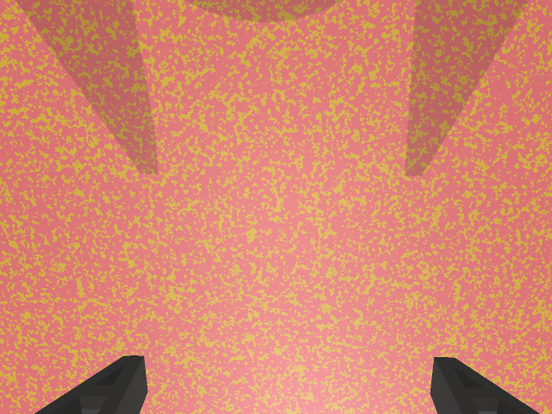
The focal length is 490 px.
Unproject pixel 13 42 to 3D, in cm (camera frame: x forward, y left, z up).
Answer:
(13.8, 7.3, 4.6)

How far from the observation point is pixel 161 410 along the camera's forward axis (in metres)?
0.169

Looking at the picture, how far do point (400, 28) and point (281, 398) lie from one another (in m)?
0.123

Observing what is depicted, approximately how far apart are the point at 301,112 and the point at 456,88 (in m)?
0.045

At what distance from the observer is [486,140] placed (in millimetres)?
141

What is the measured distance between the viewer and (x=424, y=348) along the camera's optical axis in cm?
16.0

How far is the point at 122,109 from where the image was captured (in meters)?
0.142

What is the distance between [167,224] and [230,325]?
0.128 ft

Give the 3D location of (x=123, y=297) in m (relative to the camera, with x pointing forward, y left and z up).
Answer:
(0.158, 0.049, -0.029)

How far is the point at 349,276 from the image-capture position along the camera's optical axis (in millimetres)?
154

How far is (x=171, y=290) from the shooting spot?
15.7 centimetres

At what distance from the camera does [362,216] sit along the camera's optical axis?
14.9 centimetres

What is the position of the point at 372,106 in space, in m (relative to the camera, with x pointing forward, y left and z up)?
(0.140, -0.028, 0.029)

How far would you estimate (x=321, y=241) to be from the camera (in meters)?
0.151

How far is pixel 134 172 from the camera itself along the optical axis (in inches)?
5.79
